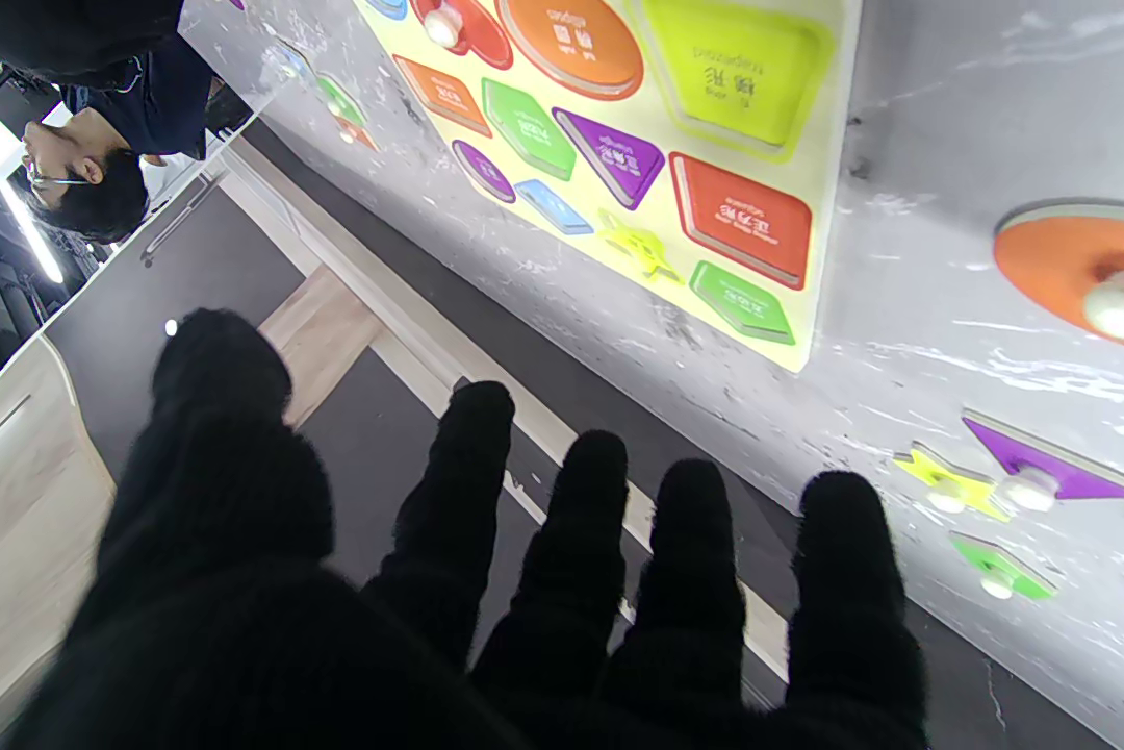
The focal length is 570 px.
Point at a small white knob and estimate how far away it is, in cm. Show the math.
Position in the image: (1115, 298)
Edges: (1112, 275), (1112, 336)
Size in the image = 336 - 275 = 61 px
True size ≈ 1.2 cm
Depth = focal length × true size / size in the image = 570 × 1.2 / 61 = 11.2 cm
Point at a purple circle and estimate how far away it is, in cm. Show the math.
Position in the image: (477, 165)
Edges: (453, 141), (514, 202)
Size in the image = √((514 - 453)² + (202 - 141)²) = 86 px
True size ≈ 4.5 cm
Depth = focal length × true size / size in the image = 570 × 4.5 / 86 = 29.8 cm
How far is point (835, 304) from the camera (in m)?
0.185
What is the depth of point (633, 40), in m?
0.153
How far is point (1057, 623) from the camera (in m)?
0.253
